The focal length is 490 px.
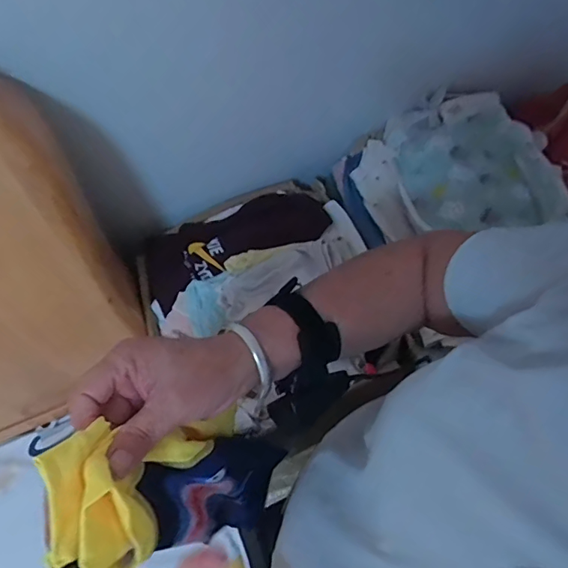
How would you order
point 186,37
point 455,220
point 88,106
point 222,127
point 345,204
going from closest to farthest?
point 455,220 → point 345,204 → point 186,37 → point 222,127 → point 88,106

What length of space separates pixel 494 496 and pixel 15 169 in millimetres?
487

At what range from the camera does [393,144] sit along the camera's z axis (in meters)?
0.79

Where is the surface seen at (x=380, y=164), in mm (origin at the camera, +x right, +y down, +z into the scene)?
(153, -190, 785)

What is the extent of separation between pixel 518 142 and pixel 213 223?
48.4 cm

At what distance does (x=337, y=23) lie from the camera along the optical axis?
0.66 m

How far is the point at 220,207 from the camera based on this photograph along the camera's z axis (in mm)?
837

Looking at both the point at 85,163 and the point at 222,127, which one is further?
the point at 222,127

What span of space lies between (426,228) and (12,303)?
563 mm

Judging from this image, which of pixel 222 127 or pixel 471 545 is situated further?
pixel 222 127

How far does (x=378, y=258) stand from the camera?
40.1 cm

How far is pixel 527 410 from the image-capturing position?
255 millimetres

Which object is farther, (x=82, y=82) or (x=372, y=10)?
(x=82, y=82)

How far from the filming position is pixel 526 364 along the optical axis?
0.889 ft

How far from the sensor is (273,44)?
85.1 cm

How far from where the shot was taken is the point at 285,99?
0.98m

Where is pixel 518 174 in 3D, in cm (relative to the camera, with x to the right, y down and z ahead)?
(32.8, -15.3, 68.8)

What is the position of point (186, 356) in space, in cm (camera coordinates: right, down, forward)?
(-6.1, 4.5, 30.8)

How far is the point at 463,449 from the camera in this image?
0.26 meters

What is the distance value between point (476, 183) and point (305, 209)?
26.0 centimetres

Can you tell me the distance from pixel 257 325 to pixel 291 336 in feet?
0.09

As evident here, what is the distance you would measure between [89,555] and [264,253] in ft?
1.81

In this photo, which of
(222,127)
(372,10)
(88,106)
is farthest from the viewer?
(88,106)
